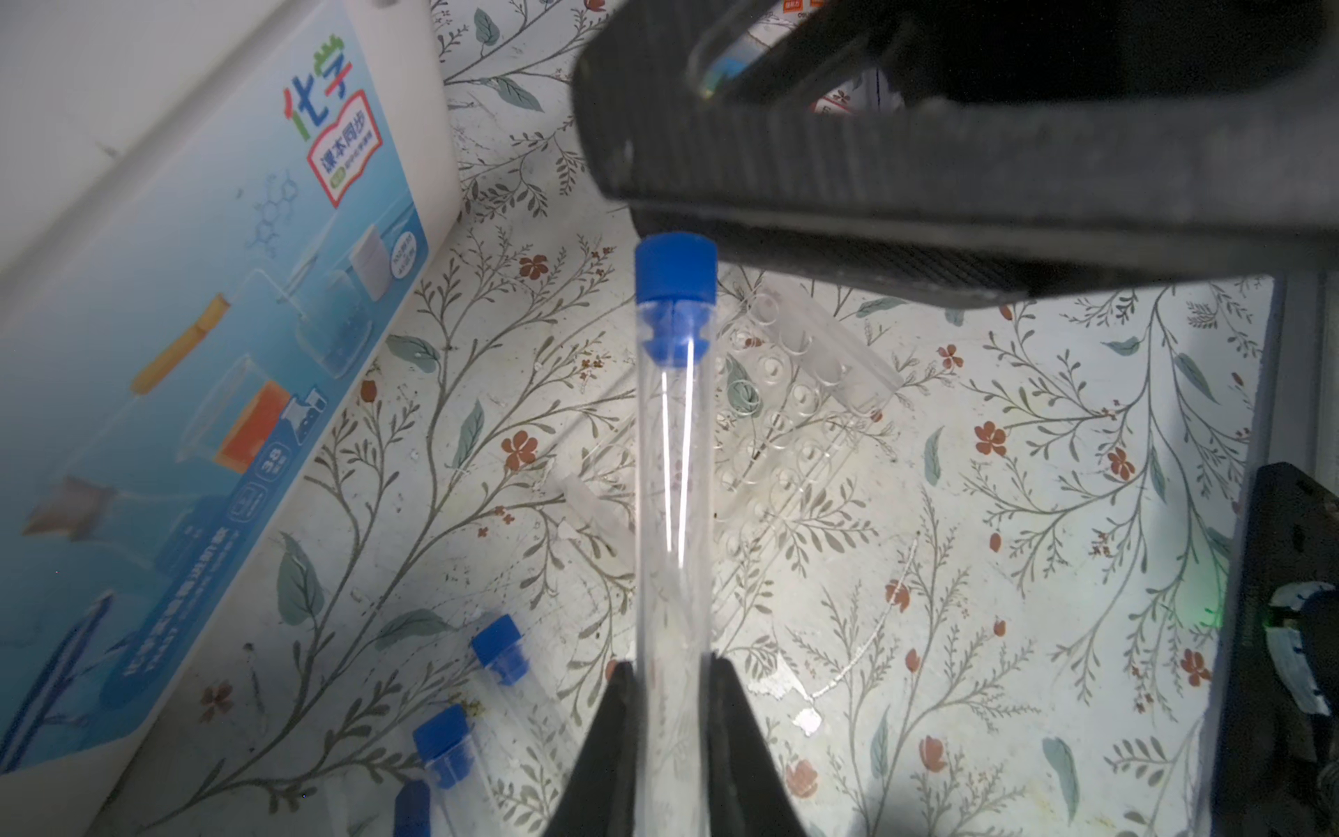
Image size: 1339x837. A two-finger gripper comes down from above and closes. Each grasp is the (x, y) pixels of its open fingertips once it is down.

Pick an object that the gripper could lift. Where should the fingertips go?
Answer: [[395, 783], [505, 711]]

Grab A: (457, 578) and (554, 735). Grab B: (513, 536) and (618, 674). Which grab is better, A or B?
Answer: A

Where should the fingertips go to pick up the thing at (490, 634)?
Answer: [[491, 580], [521, 730]]

